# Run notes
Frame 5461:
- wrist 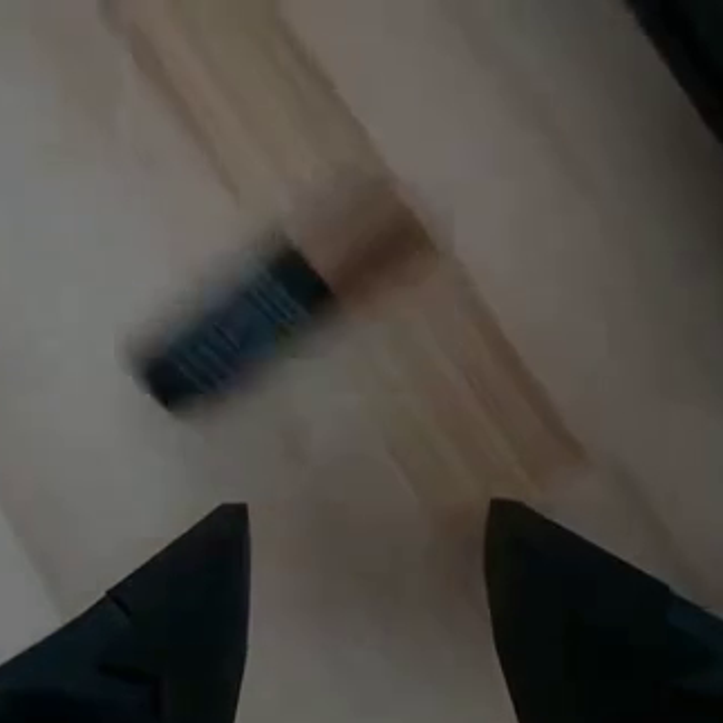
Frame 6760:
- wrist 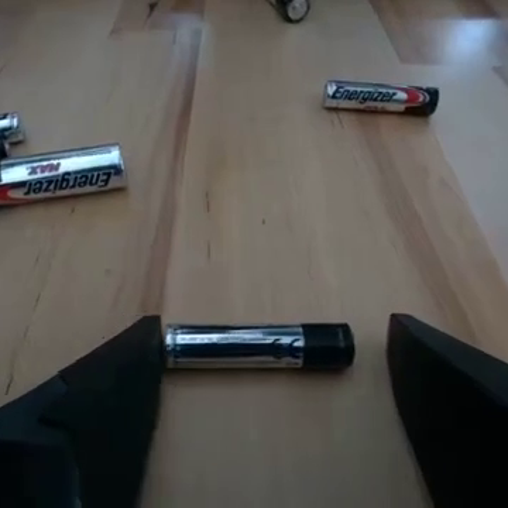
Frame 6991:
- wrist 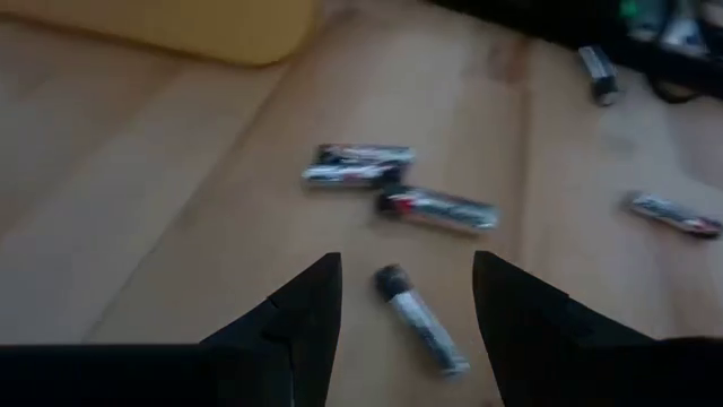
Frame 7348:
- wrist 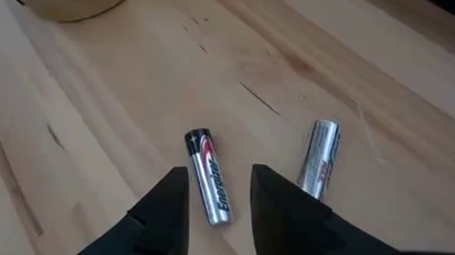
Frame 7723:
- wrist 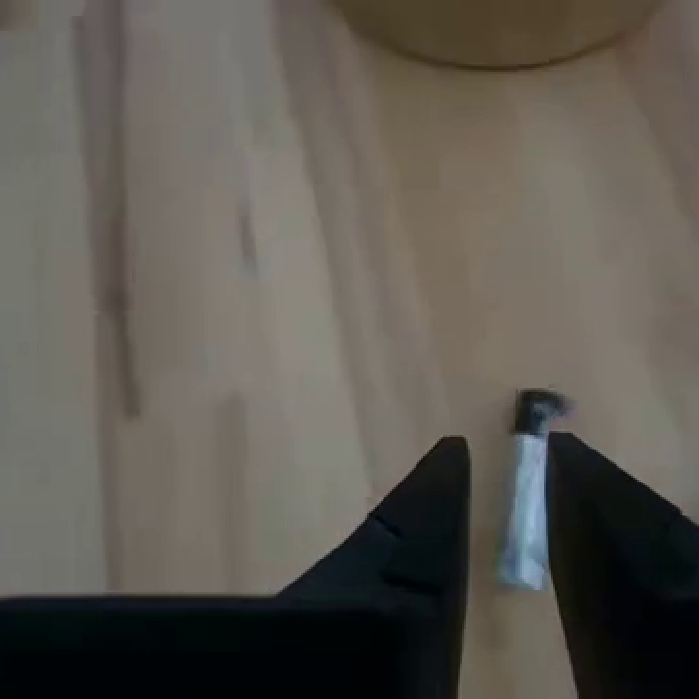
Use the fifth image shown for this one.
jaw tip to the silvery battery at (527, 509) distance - 2 inches
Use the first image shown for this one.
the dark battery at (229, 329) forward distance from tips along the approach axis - 1 inch
